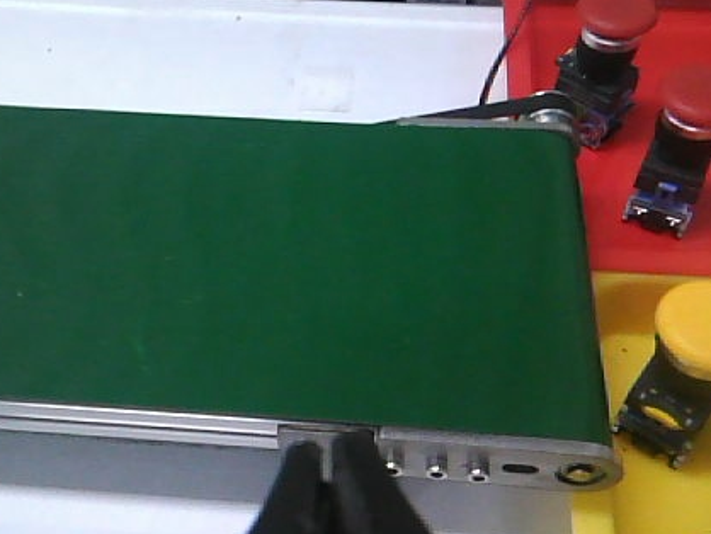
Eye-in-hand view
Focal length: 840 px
Looking through the camera, the point at x=271, y=0 is about 22in away.
Looking through the camera, the point at x=177, y=289 is about 12in away.
Looking through the camera, the point at x=417, y=160 is about 14in away.
Looking through the camera, the point at x=369, y=417 is about 11in away.
